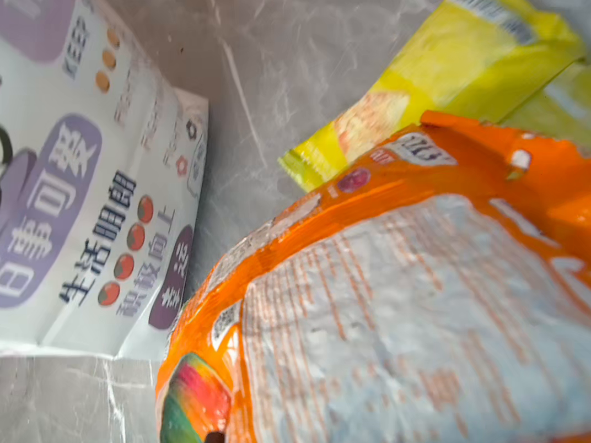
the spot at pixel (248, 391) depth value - 8.3 cm
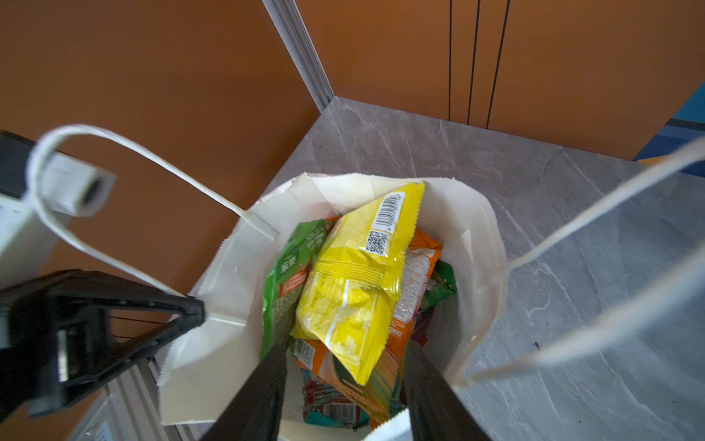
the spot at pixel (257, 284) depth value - 22.5 cm
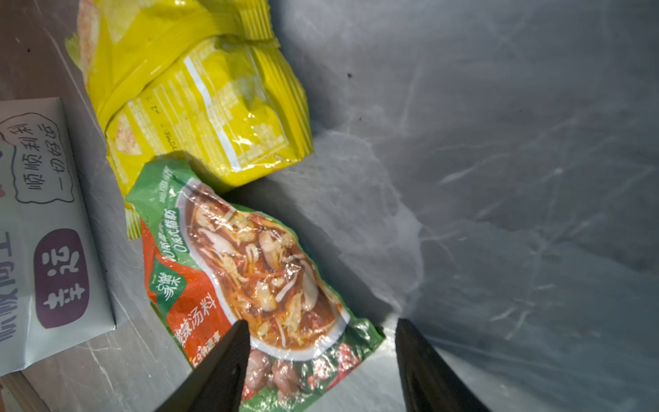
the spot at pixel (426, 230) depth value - 9.0 cm
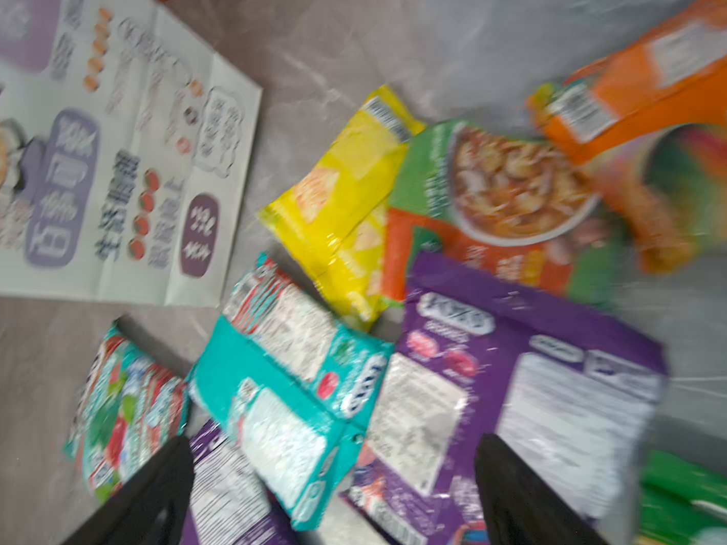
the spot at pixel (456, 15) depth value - 29.4 cm
